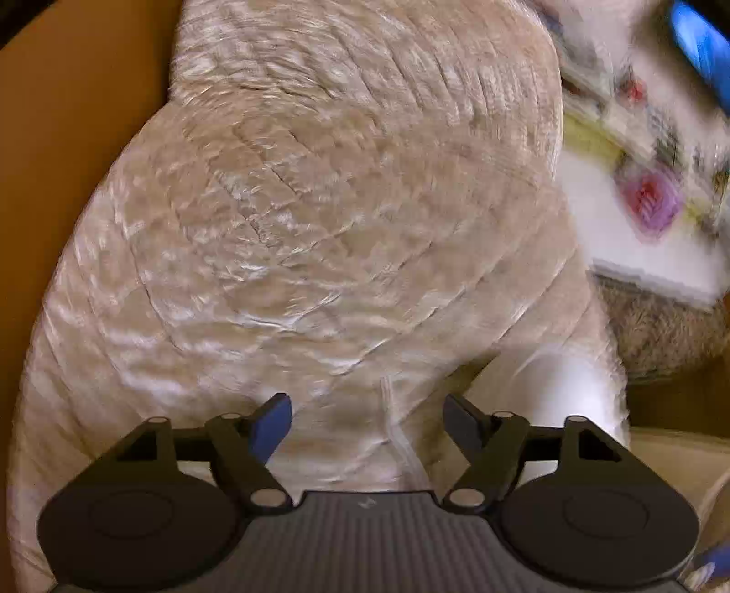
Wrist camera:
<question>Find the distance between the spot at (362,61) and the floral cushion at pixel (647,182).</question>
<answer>Around 1606 mm, point to point.</answer>
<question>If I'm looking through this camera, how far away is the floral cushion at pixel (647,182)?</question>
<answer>1121 mm, roughly.</answer>
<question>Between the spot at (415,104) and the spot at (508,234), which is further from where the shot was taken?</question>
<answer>Farther: the spot at (415,104)</answer>
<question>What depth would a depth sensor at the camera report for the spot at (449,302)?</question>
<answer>It's 225 mm away.</answer>
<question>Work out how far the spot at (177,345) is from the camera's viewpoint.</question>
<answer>Estimated at 166 mm.</answer>
